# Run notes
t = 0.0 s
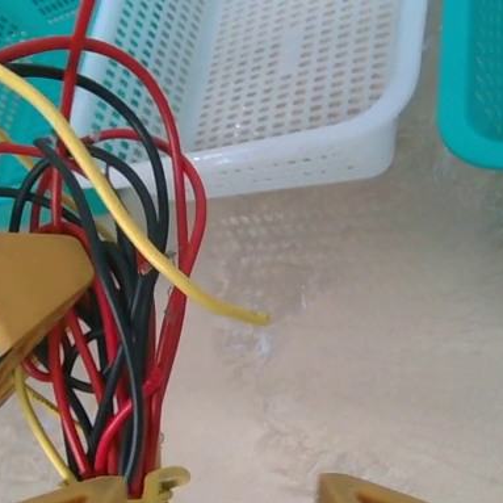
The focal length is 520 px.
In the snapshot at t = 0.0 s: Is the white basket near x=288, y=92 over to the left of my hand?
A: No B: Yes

A

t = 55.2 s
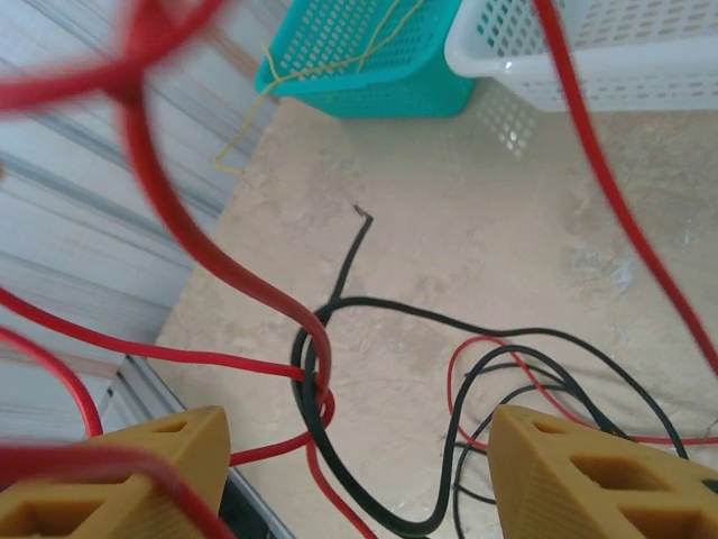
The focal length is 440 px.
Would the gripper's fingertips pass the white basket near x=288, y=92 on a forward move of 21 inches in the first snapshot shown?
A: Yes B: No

A

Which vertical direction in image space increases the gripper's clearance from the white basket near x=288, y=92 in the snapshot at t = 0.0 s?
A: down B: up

A

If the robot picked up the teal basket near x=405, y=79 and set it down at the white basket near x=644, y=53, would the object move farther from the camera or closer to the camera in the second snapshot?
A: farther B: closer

B

